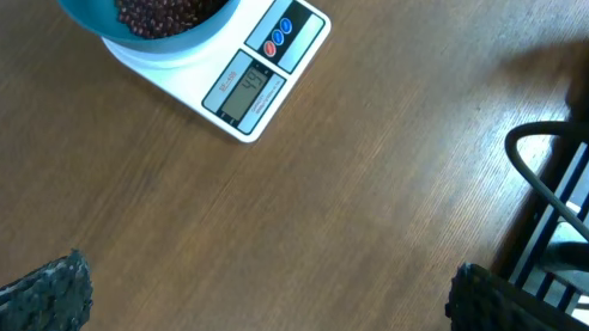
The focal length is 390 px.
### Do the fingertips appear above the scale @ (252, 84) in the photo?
no

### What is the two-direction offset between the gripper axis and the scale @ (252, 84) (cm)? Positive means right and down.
-2.4, 4.2

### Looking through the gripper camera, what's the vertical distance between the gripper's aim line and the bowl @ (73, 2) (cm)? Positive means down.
-3.7

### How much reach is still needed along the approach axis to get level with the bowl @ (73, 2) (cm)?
26.7

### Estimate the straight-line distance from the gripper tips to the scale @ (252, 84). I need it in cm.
29.8

